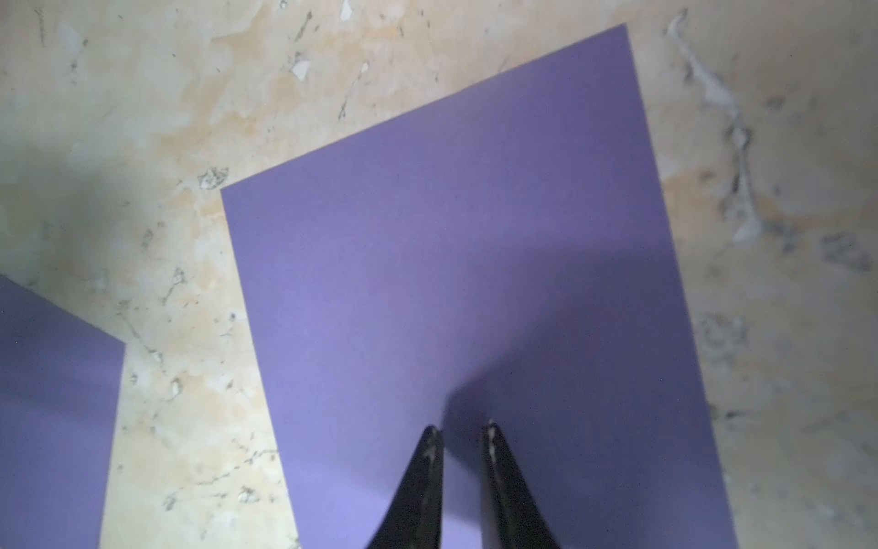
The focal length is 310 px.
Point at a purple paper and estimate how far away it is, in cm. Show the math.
Location: (455, 252)
Edge pixels: (262, 378), (681, 286)
Span in the image = √((681 − 262)² + (378 − 286)²) = 429 px
Real span ≈ 13.7 cm
Depth = focal length × real span ÷ span in the image = 310 × 13.7 ÷ 429 = 9.9 cm
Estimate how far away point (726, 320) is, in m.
0.079
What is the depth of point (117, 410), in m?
0.132
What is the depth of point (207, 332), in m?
0.118
